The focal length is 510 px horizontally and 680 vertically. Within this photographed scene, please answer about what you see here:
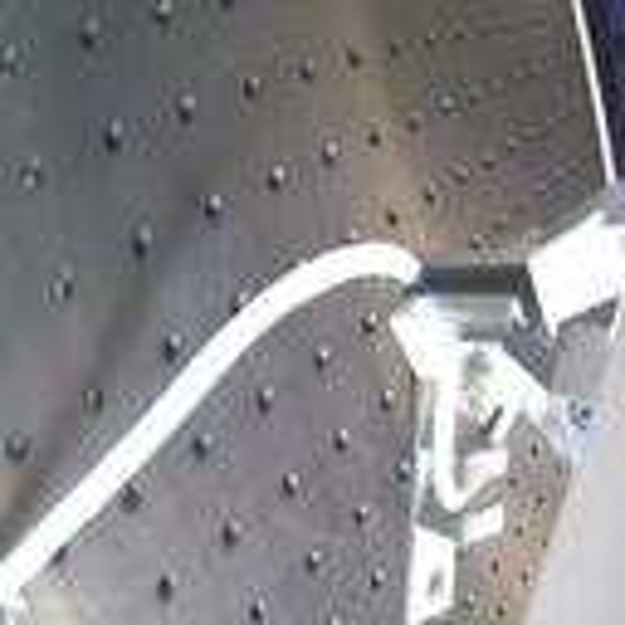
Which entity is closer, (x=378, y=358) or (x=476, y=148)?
(x=378, y=358)

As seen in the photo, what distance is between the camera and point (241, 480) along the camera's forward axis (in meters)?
0.16

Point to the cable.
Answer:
(222, 368)

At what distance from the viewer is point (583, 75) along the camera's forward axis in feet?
1.03

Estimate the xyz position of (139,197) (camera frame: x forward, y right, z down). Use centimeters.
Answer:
(13.9, -4.8, -2.4)

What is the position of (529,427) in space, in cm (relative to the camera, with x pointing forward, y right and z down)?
(25.8, 12.0, 4.7)

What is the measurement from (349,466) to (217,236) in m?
0.08

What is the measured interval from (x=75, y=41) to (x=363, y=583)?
0.17 m

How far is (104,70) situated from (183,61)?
0.03 metres

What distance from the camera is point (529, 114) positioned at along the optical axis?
26.4 centimetres

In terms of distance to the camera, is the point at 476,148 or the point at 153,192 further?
the point at 476,148

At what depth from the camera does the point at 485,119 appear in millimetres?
236

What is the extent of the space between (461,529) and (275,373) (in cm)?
8.4

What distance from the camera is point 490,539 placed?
0.776 feet

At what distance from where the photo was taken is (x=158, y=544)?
14.0 centimetres

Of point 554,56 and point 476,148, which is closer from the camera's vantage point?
point 476,148

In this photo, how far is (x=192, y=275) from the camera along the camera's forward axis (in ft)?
0.49

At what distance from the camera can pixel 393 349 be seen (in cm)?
19.6
